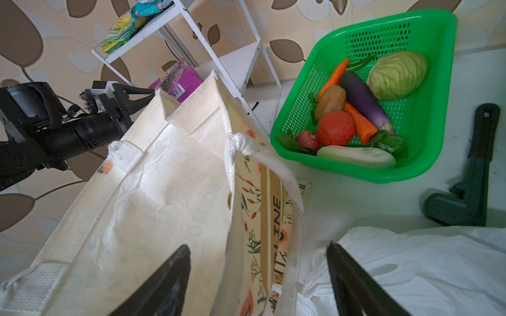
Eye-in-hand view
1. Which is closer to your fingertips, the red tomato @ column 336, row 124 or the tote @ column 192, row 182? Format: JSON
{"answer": "tote"}
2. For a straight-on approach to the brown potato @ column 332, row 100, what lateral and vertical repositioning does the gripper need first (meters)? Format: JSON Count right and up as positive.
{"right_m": 0.167, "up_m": 0.009}
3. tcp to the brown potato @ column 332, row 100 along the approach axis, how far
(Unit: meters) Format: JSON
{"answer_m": 0.335}
